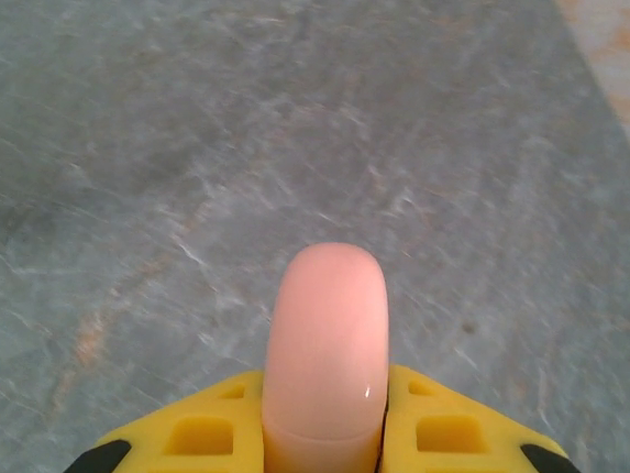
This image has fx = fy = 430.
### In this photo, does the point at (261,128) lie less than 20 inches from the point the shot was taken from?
Yes

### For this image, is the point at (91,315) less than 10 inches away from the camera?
Yes

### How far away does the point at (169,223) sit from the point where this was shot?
8.8 inches

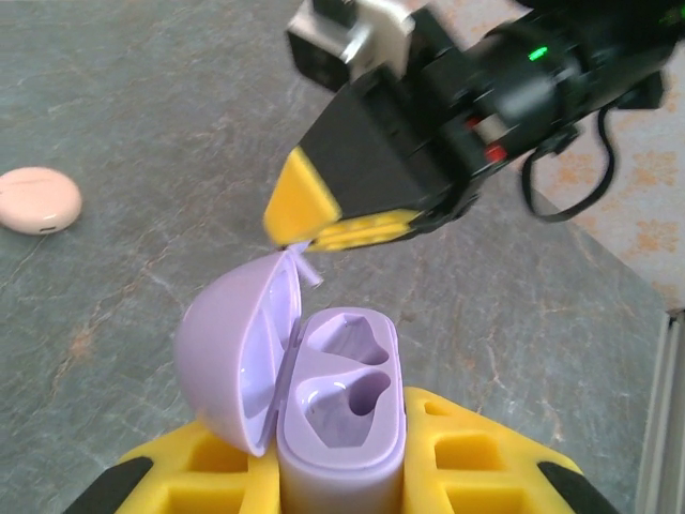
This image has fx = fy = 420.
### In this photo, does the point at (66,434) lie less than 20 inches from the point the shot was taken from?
Yes

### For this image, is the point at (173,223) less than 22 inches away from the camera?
Yes

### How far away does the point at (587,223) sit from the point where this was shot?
24.5 inches

